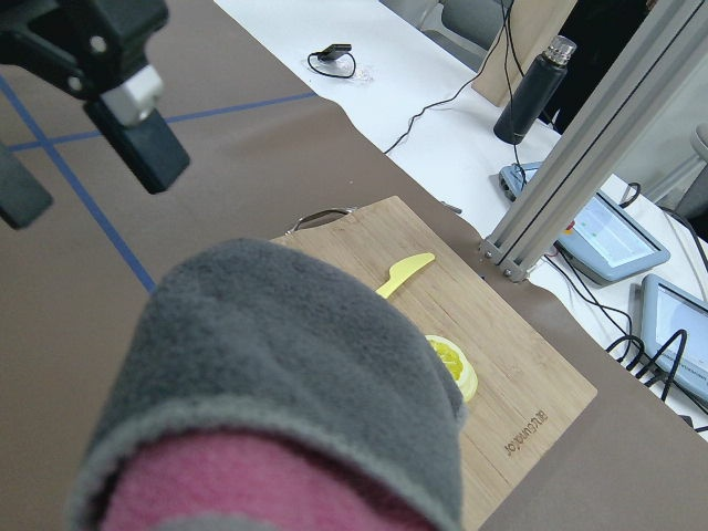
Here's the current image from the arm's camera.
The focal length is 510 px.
### Does the spot at <355, 295> or the spot at <394, 194> sit farther from the camera?
spot at <394, 194>

### The spot at <394, 194> to the spot at <129, 482>, how far (centimetres)? Digits only.
61.0

### How far apart are the spot at <383, 309> and the spot at <653, 53> in real space, point to point (centimetres)? Digits only.
45.1

### The spot at <383, 309> and the spot at <653, 53>: which is further from the camera?
spot at <653, 53>

### How far does the spot at <129, 482> lie from the point of view of this shot (centimetres)? Digits only.
10.4

